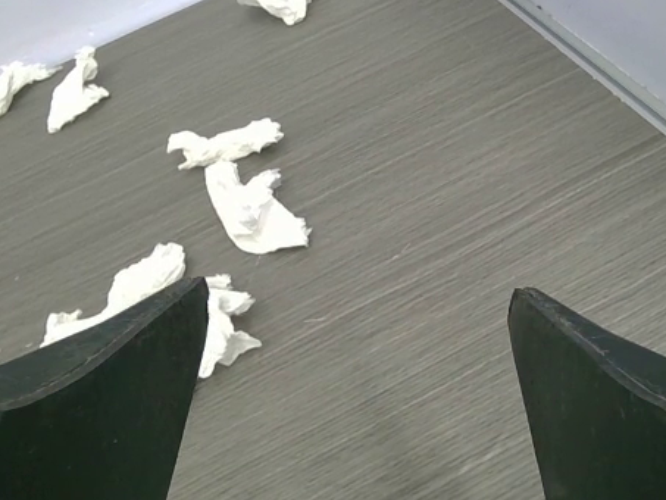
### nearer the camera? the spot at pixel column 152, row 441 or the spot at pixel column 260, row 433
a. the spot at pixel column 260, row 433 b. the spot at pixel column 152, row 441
b

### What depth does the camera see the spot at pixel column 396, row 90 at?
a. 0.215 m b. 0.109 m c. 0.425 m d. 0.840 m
c

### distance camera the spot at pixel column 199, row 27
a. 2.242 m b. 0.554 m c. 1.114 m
b

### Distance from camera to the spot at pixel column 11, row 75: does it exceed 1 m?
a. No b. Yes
a

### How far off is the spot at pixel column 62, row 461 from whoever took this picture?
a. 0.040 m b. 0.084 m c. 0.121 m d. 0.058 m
b

